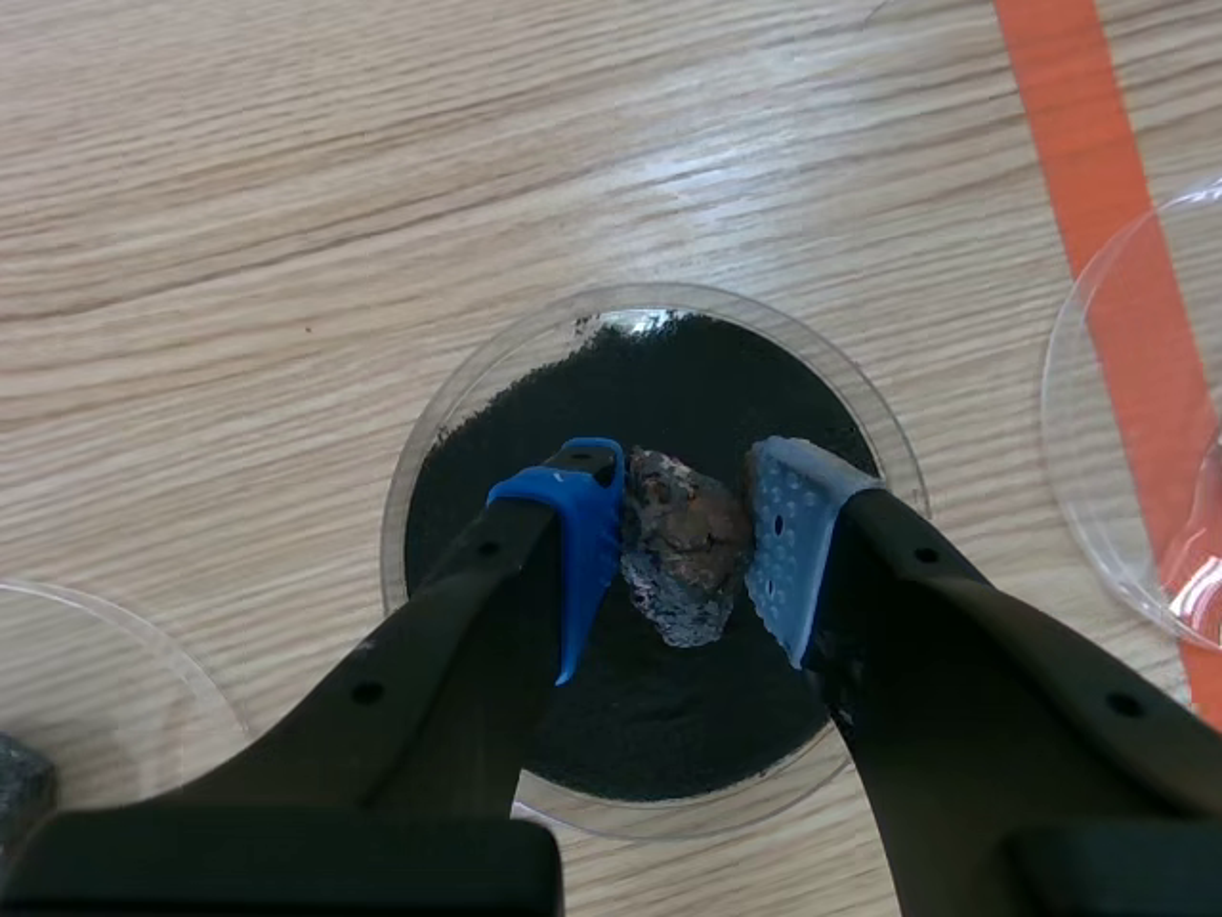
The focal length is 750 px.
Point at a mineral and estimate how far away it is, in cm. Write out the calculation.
Location: (686, 554)
Endpoints: (622, 544), (746, 554)
Size in pixels = √((746 − 622)² + (554 − 544)²) = 124 px
True size ≈ 2.3 cm
Distance = focal length × true size ÷ size in pixels = 750 × 2.3 ÷ 124 = 13.9 cm
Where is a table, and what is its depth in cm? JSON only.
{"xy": [231, 230], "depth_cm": 13.3}
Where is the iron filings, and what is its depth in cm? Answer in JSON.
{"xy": [631, 717], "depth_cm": 13.0}
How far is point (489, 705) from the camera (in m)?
0.093
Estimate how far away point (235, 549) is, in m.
0.130
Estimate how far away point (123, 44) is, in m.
0.133
